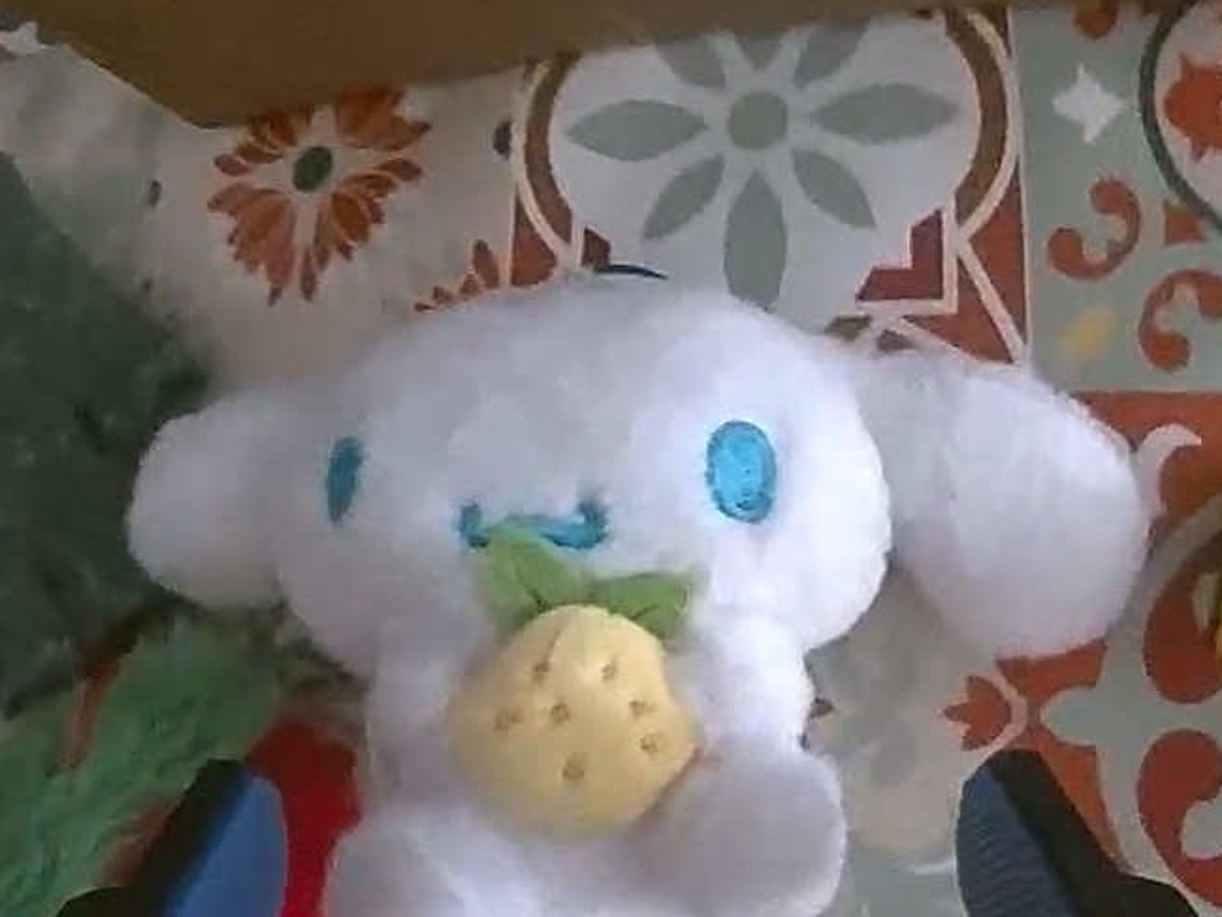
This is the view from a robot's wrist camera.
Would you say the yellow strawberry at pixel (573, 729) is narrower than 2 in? Yes.
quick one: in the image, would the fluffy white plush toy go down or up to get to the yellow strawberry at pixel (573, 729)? down
